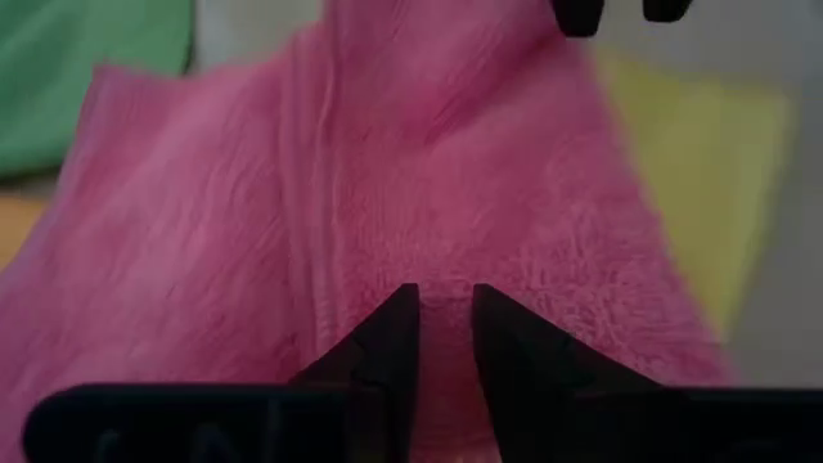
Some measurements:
If the yellow towel near column 704, row 126 were dragged vertically to the bottom of the photo, would the bottom-left quarter contain it?
=> No
Which side of the image has the green towel near column 64, row 36 in it, left or right?
=> Left
